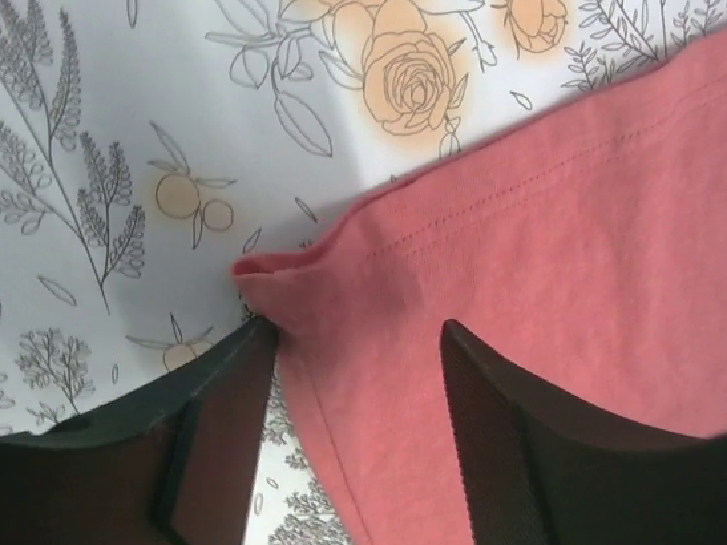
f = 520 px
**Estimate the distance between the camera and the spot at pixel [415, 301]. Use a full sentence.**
Relative to the camera, the spot at pixel [415, 301] sits at a depth of 163 mm.

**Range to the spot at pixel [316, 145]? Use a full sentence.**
In camera coordinates, the spot at pixel [316, 145] has a depth of 135 mm.

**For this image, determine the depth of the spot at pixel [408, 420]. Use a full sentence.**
From where the picture was taken, the spot at pixel [408, 420] is about 181 mm away.

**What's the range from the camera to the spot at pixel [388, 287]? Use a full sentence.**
The scene depth at the spot at pixel [388, 287] is 158 mm.

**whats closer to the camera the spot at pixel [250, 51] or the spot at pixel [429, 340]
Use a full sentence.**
Looking at the spot at pixel [250, 51] and the spot at pixel [429, 340], the camera sits closer to the spot at pixel [250, 51].

